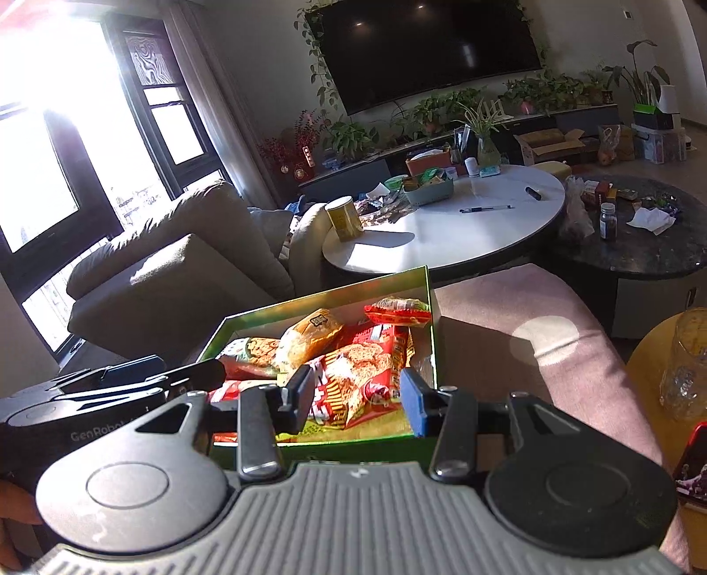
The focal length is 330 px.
Q: How long does the red snack bag seen at x=391, y=310 measure from end to end, in inches?
A: 2.3
Q: Please identify which of the pink cushion seen at x=516, y=330 and the green box seen at x=349, y=446 is nearest the camera.
A: green box
Q: Could you tell me the width of the red snack bag seen at x=391, y=310, in inches?
A: 0.9
